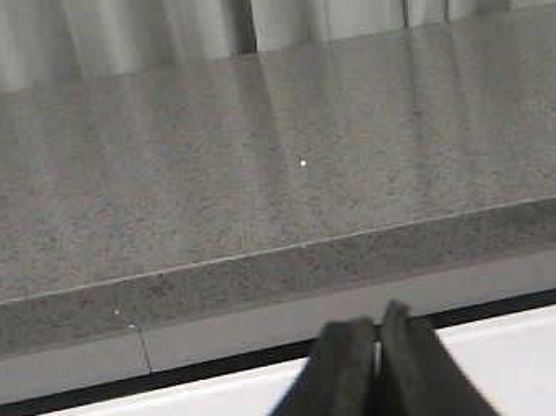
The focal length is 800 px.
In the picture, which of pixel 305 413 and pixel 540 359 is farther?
pixel 540 359

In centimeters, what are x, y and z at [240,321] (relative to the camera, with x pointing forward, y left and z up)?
(60.3, 2.7, -8.3)

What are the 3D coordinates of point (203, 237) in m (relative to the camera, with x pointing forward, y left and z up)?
(0.616, 0.055, -0.022)

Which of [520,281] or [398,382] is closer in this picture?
[398,382]

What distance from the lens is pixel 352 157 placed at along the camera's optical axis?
714 millimetres

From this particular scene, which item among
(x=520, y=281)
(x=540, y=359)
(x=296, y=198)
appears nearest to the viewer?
(x=540, y=359)

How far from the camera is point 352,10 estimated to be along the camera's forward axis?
1.148 metres

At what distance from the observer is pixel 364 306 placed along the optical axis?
0.607 metres

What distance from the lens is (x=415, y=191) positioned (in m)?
0.621

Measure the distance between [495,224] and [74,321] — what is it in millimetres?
307

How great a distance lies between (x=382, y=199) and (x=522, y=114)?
20.9 cm

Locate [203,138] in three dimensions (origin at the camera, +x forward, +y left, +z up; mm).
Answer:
(829, 75, 70)

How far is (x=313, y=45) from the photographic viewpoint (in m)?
1.150

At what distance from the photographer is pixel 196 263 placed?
0.578 metres

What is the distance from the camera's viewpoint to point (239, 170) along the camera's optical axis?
2.406 ft

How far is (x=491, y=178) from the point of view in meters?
0.618

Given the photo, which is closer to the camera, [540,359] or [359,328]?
[359,328]

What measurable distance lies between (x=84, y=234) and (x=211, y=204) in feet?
0.327

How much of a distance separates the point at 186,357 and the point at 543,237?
280 millimetres

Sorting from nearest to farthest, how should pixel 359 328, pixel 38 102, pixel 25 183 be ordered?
pixel 359 328 → pixel 25 183 → pixel 38 102

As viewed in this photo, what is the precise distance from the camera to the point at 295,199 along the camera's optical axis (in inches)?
25.57

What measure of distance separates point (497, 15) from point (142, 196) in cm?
65.4
